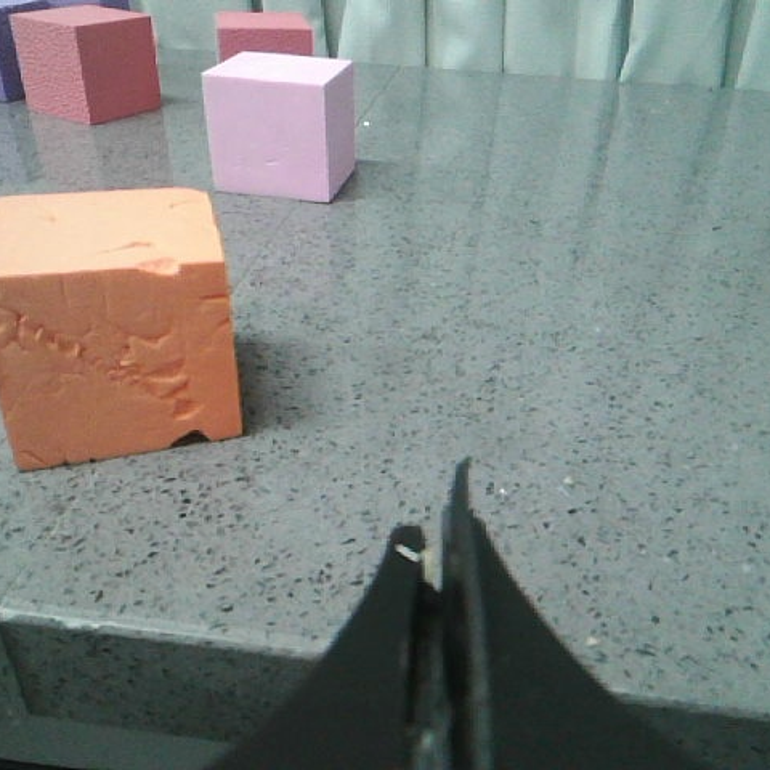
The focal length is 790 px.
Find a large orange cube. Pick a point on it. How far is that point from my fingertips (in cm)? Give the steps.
Where the fingertips would meet: pixel (444, 583), depth ~ 11.7 cm
Large orange cube: pixel (97, 292), depth ~ 20.6 cm
Ahead = object depth - fingertip depth = 20.6 - 11.7 = 8.9 cm
Right of the fingertips ~ -8.8 cm
Down from the fingertips ~ -5.1 cm
Straight-line distance = sqrt(ahead**2 + right**2 + down**2) = sqrt(8.9**2 + (-8.8)**2 + (-5.1)**2) = 13.5 cm
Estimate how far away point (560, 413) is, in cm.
26.1
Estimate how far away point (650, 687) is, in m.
0.174
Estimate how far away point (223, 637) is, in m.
0.180
